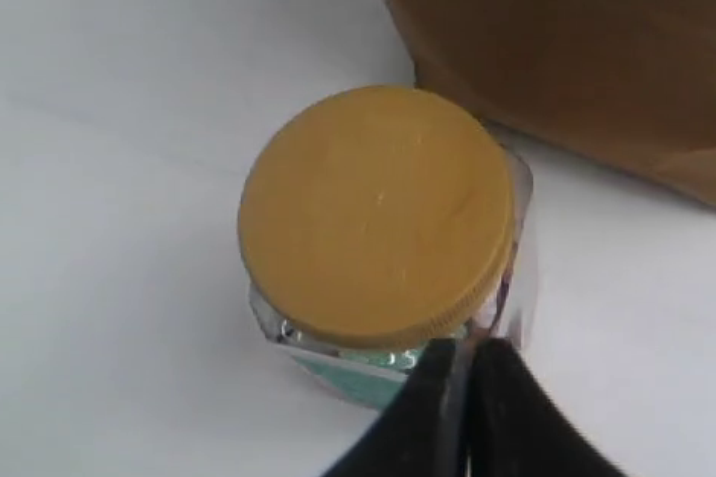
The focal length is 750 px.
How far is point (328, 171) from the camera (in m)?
0.261
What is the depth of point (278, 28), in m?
0.499
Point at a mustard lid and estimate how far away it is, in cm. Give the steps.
Location: (377, 218)
Edge pixels: (239, 217), (512, 217)
Size in the image = 512 - 239 = 273 px
Physical size ≈ 9.3 cm
Depth = focal length · physical size / size in the image = 750 · 9.3 / 273 = 25.5 cm
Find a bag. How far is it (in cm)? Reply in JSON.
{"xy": [661, 31], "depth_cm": 30.6}
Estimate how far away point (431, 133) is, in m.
0.264
